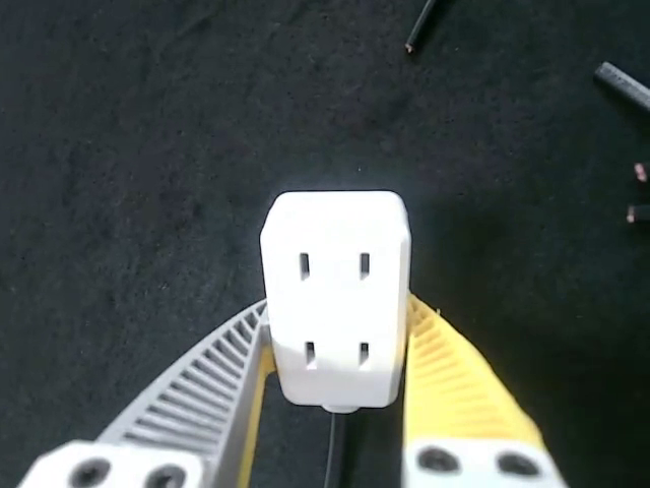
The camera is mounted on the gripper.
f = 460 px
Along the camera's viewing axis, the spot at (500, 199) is 120 mm out.
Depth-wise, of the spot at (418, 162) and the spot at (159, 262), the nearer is the spot at (418, 162).
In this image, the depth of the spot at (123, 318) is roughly 149 mm.
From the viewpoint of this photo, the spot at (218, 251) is 141 mm away.
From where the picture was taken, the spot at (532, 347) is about 119 mm away.
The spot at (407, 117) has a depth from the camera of 126 mm.
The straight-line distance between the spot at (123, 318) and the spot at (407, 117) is 108 mm.
